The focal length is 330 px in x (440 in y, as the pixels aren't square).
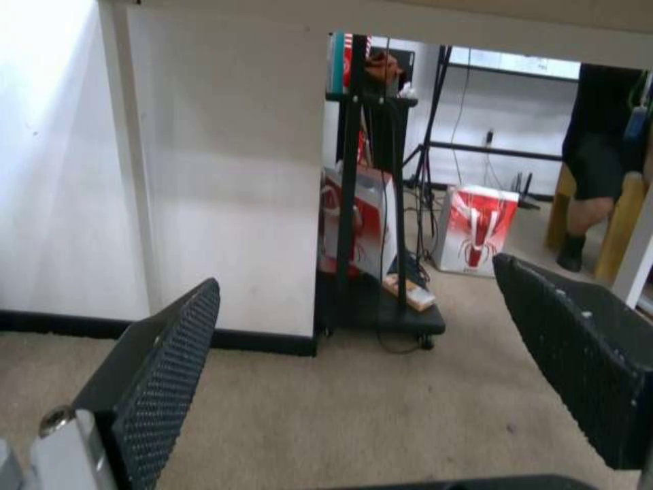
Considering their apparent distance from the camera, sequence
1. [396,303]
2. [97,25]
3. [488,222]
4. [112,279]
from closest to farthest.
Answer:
[97,25]
[112,279]
[396,303]
[488,222]

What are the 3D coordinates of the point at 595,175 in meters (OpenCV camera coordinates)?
(1.247, -0.272, 1.522)

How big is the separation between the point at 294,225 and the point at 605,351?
82.5 centimetres

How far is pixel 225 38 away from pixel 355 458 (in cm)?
76.5

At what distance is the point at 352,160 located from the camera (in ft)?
3.12

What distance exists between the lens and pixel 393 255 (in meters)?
1.11

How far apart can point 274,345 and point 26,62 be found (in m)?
0.80

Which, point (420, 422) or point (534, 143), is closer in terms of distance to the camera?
point (420, 422)

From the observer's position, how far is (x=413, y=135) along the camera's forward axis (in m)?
2.78

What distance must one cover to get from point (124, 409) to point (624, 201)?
2180 mm

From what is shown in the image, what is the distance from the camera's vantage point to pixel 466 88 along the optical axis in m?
2.74

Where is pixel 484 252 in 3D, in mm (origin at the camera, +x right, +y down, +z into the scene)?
(719, -1, 1512)

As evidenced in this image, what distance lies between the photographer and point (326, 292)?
44.51 inches

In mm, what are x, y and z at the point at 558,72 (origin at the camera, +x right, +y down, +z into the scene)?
(1736, -1024, 2458)

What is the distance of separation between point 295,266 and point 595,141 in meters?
1.58

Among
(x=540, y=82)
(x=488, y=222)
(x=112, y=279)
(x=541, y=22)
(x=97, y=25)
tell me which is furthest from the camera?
(x=540, y=82)

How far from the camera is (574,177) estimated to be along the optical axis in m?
1.62

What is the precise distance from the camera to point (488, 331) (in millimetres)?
1201

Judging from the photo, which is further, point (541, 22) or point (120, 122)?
point (120, 122)

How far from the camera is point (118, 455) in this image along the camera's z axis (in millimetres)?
65

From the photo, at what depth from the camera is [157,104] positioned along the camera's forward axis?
2.554ft

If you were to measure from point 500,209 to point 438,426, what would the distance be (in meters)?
0.93

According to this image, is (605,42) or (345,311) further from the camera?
(345,311)
